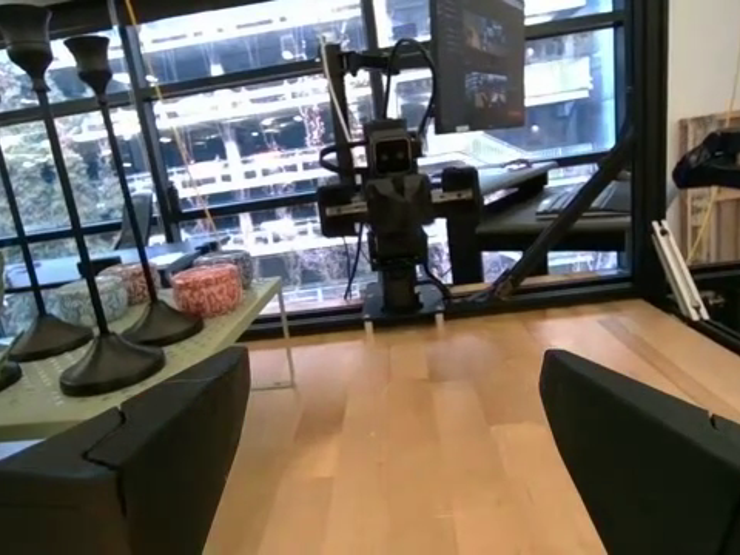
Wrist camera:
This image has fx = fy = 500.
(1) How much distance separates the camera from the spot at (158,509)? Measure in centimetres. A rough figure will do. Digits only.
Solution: 7
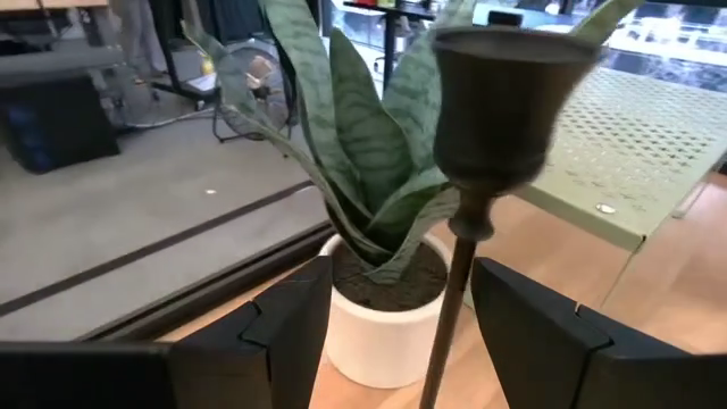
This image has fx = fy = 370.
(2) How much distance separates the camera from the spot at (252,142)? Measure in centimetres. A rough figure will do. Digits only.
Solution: 243
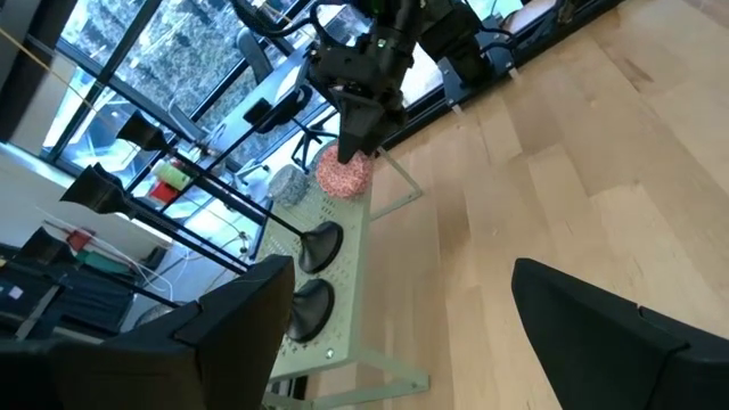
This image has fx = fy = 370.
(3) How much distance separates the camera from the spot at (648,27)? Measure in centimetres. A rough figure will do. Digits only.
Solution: 48
